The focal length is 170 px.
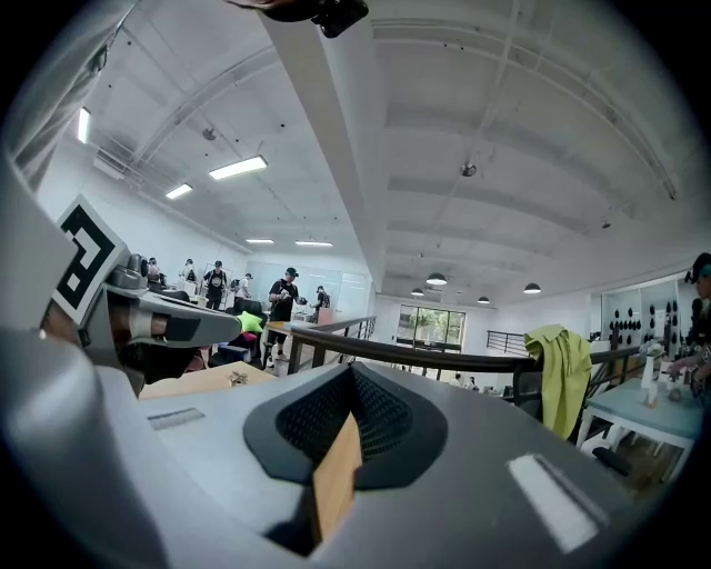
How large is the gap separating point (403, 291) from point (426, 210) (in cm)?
352.5

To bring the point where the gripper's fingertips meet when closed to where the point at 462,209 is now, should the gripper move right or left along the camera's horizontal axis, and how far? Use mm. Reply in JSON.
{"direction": "right", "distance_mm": 2388}

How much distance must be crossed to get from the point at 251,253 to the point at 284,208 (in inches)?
115.92

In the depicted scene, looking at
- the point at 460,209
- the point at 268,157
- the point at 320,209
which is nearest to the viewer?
the point at 268,157

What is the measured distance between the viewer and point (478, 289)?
234.72 inches

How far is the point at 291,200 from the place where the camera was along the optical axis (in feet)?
13.050

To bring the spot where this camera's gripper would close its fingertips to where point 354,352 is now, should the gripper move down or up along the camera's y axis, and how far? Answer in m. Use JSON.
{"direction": "down", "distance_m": 0.301}

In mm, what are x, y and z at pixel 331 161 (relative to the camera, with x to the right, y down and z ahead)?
(-167, -839, 1053)

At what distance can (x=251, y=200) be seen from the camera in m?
4.030

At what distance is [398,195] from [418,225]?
118.3cm

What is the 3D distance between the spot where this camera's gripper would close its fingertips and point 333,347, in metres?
0.746

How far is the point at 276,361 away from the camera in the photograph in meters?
2.709

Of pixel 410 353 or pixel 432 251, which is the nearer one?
pixel 410 353

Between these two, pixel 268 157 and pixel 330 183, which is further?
pixel 330 183

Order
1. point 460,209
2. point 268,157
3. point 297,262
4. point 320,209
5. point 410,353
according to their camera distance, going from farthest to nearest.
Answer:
point 297,262 > point 320,209 > point 460,209 > point 268,157 > point 410,353

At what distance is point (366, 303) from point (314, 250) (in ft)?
9.256

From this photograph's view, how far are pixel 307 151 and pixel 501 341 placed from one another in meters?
8.497

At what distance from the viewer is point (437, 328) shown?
5851mm

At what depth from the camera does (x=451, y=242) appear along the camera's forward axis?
14.258 feet

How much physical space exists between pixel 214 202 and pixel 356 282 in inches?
207.35

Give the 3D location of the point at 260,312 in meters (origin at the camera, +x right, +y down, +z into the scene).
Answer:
(-1.204, 0.427, 1.961)

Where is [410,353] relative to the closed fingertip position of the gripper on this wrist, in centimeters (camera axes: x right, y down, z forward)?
(26.5, 29.4, 61.7)

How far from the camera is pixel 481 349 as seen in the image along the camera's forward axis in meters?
5.440

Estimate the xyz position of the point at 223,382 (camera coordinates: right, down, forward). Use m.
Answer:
(-0.543, 0.429, 0.526)

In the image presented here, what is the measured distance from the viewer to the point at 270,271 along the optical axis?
5828mm

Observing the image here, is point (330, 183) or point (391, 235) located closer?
point (330, 183)

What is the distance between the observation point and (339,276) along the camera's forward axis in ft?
18.801
